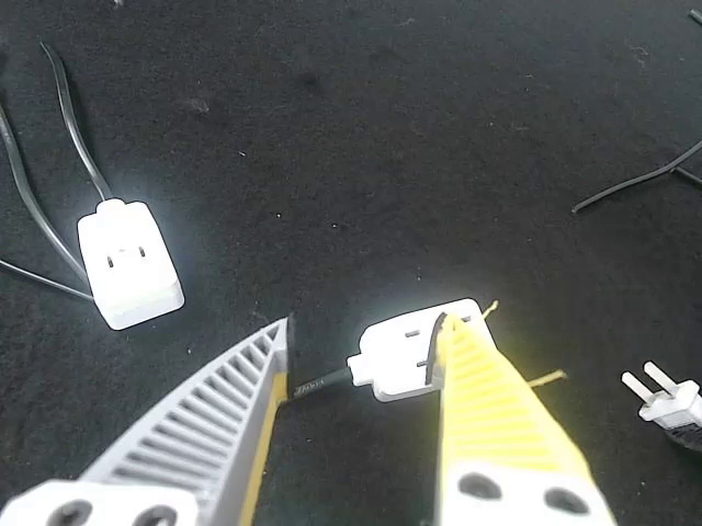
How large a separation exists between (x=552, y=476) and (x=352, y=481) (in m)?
0.12

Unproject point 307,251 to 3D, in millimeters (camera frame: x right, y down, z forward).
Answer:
(-14, -2, 234)

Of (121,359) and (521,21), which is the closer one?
(121,359)

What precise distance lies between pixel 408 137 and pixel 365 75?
0.06 metres

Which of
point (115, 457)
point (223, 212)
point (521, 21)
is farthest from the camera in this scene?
point (521, 21)

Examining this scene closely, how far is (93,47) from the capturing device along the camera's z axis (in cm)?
29.4

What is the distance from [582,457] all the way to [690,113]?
259 mm

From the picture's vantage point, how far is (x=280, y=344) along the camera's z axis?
0.372 feet

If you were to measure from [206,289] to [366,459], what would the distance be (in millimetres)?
96

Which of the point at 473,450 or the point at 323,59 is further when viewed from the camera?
the point at 323,59

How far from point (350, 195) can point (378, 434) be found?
0.12 meters

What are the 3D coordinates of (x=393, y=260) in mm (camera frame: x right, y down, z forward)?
(26, 2, 238)

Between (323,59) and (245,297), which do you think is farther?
(323,59)

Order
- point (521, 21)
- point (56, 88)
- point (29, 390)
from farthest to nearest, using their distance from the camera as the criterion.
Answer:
point (521, 21), point (56, 88), point (29, 390)

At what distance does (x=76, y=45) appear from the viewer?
29.4 cm

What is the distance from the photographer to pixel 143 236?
20.2cm

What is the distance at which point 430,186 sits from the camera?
26.8cm

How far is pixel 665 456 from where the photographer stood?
8.02 inches

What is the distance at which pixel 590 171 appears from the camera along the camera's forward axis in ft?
0.95

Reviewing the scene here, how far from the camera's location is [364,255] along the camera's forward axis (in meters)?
0.24

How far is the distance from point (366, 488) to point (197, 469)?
124 mm

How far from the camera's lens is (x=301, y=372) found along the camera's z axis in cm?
20.2

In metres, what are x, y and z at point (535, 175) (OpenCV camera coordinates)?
(0.111, -0.045, 0.283)
